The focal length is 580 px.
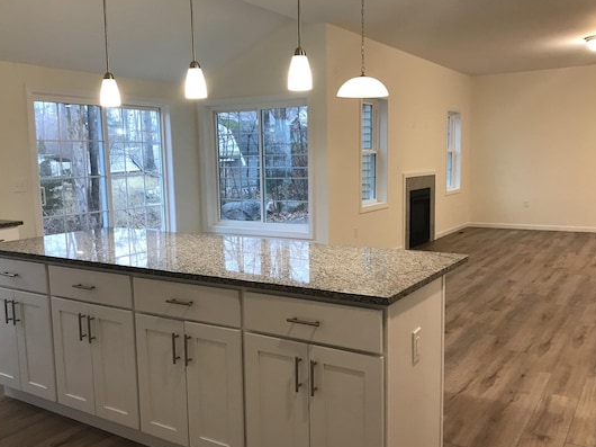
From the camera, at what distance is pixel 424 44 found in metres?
7.21

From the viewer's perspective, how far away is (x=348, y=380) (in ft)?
6.80

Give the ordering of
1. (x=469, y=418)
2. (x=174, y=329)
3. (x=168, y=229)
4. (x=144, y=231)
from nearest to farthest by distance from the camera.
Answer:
1. (x=174, y=329)
2. (x=469, y=418)
3. (x=144, y=231)
4. (x=168, y=229)

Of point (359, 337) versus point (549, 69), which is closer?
point (359, 337)

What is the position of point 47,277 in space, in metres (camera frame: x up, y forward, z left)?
(-0.27, 2.93, 1.27)

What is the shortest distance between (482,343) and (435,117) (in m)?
5.33

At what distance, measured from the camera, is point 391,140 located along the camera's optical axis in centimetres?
736

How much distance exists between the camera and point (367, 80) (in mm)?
3766

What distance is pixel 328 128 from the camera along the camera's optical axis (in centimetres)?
596

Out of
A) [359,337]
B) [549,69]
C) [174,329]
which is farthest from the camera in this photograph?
[549,69]

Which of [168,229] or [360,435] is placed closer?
[360,435]

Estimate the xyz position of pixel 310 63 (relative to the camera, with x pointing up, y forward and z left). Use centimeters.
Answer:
(160, 593, -13)

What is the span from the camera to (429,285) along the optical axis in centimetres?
234

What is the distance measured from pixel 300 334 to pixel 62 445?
1448 millimetres

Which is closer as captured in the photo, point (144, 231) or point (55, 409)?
point (55, 409)

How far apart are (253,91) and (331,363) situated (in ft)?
15.9

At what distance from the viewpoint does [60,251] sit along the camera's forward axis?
9.78 feet

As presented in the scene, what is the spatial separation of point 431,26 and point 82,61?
354cm

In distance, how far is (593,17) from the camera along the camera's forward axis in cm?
613

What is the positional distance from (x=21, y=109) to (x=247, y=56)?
2.49 meters

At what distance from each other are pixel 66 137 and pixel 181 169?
5.12 feet

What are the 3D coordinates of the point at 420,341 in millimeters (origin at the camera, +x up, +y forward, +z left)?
(-458, 2273, -473)

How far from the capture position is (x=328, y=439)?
2.14 meters
